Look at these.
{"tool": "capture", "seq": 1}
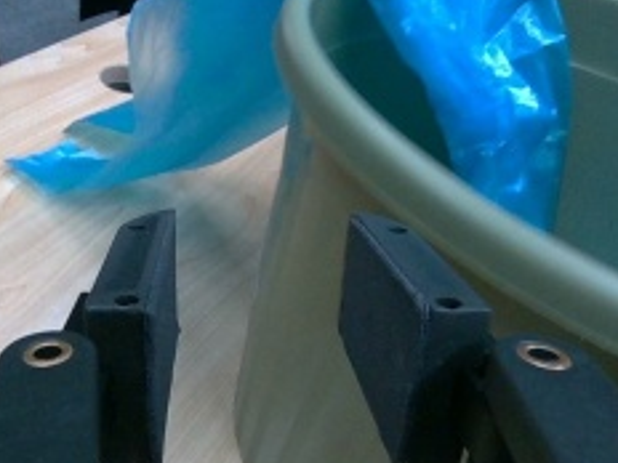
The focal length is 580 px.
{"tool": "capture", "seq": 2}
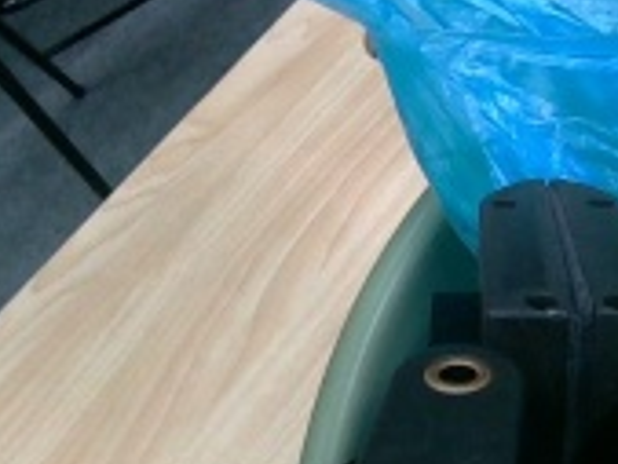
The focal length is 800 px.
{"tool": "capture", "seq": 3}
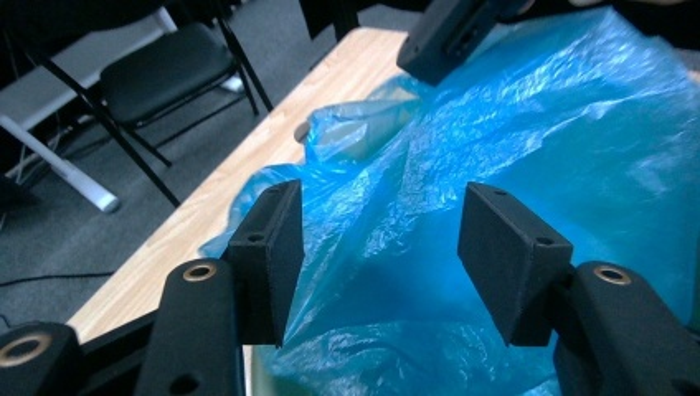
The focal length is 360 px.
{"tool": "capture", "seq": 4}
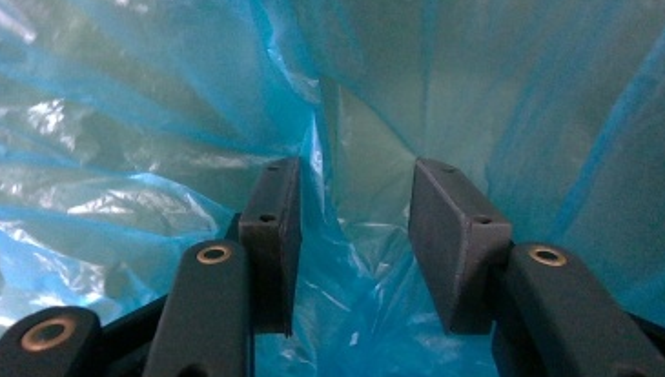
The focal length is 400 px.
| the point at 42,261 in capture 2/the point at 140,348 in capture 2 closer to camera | The point at 140,348 in capture 2. |
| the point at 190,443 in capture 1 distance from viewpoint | 27.0 centimeters. |
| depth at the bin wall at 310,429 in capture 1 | 21.4 centimeters. |
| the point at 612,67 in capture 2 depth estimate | 14.0 centimeters. |
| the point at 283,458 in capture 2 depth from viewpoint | 34.6 centimeters. |
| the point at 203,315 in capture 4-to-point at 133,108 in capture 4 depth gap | 12.0 centimeters. |
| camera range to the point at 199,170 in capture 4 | 17.1 centimeters. |
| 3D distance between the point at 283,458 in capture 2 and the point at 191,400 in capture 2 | 5.7 centimeters. |
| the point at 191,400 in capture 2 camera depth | 37.9 centimeters. |
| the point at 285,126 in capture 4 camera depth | 16.9 centimeters. |
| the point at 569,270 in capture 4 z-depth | 6.7 centimeters. |
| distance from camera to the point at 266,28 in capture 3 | 201.2 centimeters. |
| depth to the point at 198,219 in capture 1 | 38.7 centimeters. |
